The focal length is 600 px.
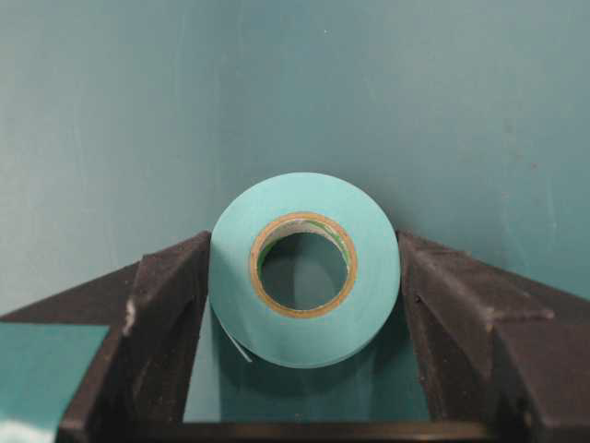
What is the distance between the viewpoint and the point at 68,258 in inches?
7.13

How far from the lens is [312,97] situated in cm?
19.0

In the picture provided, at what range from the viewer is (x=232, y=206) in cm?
15.5

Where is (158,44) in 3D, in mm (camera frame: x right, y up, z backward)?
(-45, 62, -200)

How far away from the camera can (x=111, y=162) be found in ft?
0.620

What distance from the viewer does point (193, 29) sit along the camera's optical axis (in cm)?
20.0

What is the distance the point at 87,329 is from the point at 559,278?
0.131 metres

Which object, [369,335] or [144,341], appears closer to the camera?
[144,341]

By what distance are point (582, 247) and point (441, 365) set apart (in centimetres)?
7.2

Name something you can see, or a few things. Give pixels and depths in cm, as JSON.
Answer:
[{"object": "tape", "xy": [304, 276], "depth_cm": 17.3}]

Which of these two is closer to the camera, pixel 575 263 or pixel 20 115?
pixel 575 263

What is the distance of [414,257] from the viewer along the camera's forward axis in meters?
0.135

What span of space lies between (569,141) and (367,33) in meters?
0.071

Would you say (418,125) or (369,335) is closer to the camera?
(369,335)

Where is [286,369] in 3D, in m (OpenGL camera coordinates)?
(-0.002, -0.039, -0.166)

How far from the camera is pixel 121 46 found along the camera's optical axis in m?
0.201

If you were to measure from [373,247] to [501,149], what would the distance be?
0.059m

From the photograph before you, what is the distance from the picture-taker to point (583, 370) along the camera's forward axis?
0.078m
